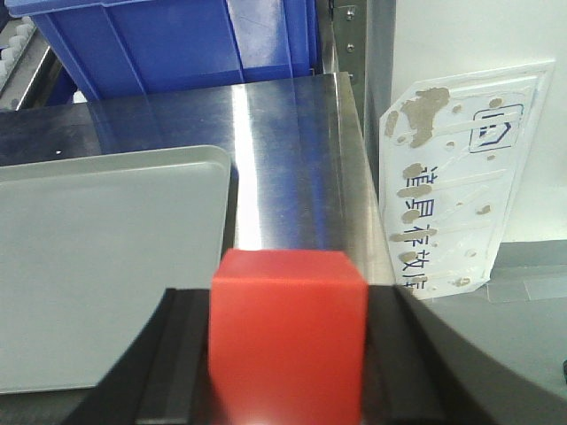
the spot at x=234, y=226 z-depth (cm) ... 39
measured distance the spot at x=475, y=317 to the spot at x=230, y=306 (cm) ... 119
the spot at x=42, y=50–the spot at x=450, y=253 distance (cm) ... 92
